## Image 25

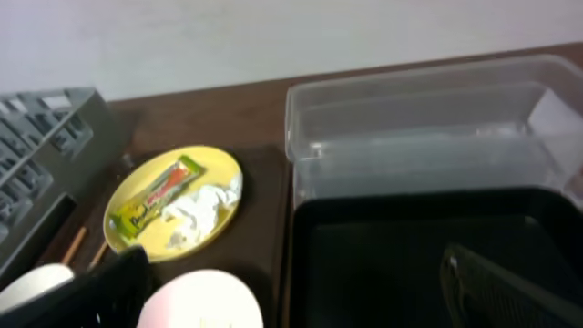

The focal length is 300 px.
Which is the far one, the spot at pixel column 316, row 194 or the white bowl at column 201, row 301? the spot at pixel column 316, row 194
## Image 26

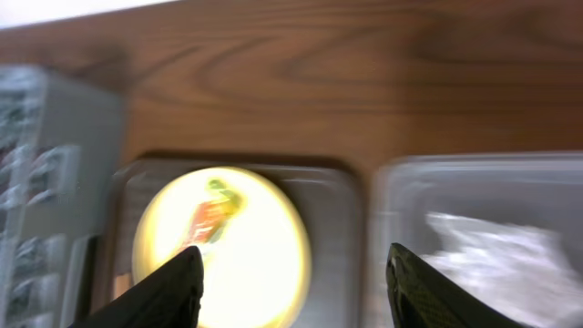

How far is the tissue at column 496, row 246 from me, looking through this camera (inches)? 8.8in
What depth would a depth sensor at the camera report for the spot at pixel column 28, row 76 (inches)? 11.3in
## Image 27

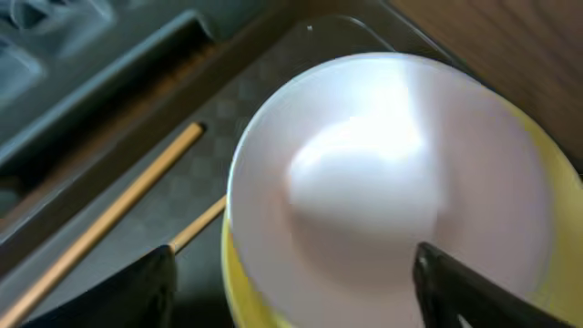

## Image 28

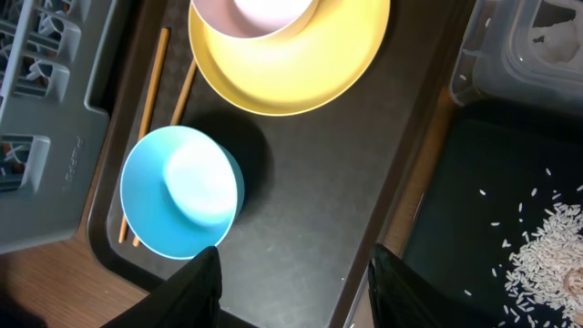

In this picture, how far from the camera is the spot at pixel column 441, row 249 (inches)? 10.0in
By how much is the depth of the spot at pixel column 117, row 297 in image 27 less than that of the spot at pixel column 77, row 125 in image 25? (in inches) 14.6in
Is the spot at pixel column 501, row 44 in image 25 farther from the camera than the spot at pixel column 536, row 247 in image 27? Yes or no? yes
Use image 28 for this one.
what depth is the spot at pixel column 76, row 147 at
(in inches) 12.1in
